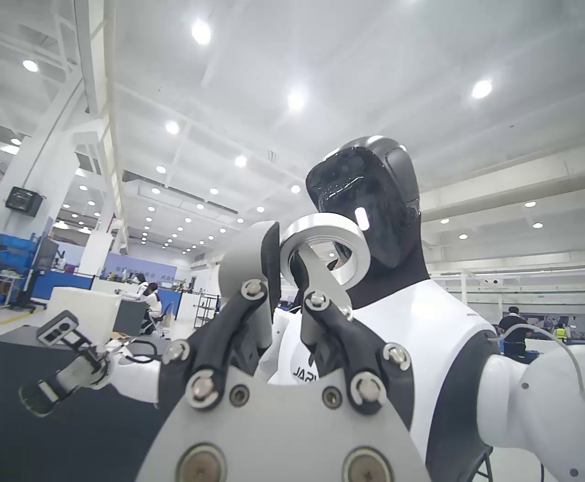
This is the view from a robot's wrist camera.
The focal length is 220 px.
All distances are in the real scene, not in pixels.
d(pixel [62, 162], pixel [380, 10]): 658 cm
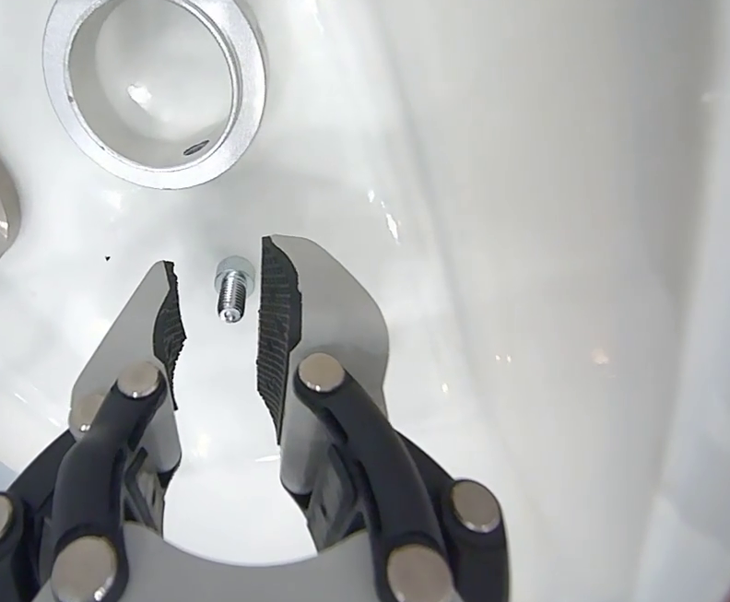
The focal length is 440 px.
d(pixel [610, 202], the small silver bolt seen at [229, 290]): 11 cm
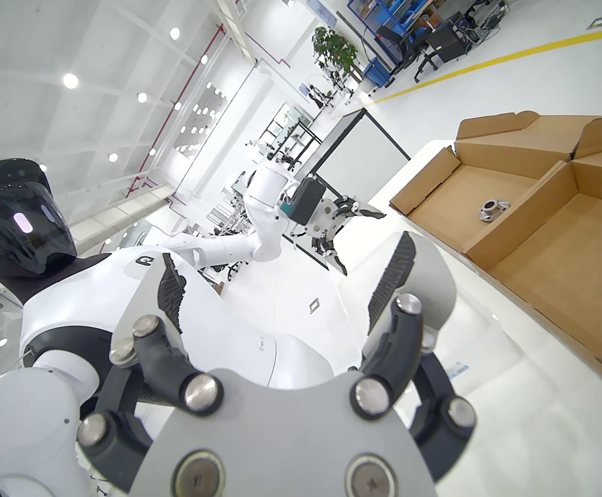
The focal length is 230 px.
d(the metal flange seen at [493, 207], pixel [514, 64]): 245 cm
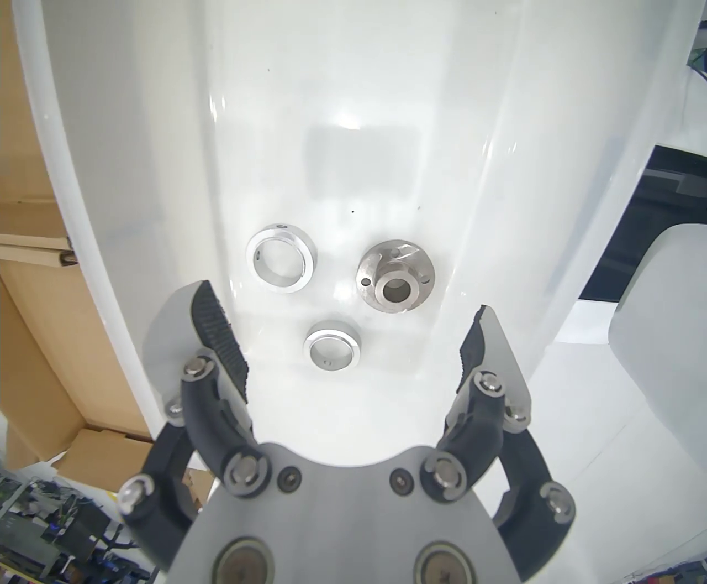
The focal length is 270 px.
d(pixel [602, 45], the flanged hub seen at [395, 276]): 17 cm
